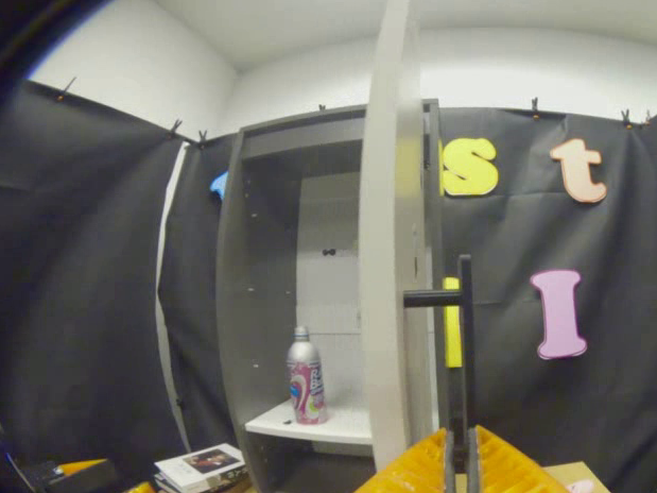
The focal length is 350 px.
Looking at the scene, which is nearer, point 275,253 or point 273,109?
point 275,253

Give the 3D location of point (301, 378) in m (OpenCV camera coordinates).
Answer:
(-0.062, 0.266, 0.588)

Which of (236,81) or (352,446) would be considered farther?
(236,81)

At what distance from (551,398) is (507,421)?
0.16 metres

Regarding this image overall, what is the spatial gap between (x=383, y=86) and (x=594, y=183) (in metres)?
1.10

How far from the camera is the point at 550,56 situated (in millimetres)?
1288

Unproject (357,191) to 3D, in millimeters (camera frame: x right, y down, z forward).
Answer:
(67, -158, 870)

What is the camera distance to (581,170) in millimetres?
900

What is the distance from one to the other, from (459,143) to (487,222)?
358mm

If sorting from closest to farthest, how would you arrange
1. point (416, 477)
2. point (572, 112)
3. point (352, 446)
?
point (416, 477) → point (352, 446) → point (572, 112)

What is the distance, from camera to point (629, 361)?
2.251 feet

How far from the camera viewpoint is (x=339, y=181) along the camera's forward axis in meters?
0.90

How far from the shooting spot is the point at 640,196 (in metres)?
0.78

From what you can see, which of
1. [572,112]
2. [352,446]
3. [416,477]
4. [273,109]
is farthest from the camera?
[273,109]

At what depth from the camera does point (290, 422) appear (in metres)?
0.58

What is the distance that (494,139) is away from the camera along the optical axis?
1074 millimetres

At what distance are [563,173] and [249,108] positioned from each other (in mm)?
1713

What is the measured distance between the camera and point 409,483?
84 millimetres

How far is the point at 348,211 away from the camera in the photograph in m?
0.86

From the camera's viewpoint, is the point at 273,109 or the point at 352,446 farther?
the point at 273,109

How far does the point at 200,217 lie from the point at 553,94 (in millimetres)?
1575

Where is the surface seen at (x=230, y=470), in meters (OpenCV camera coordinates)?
(-0.329, 0.620, 0.707)

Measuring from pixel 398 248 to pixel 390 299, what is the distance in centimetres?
2.8
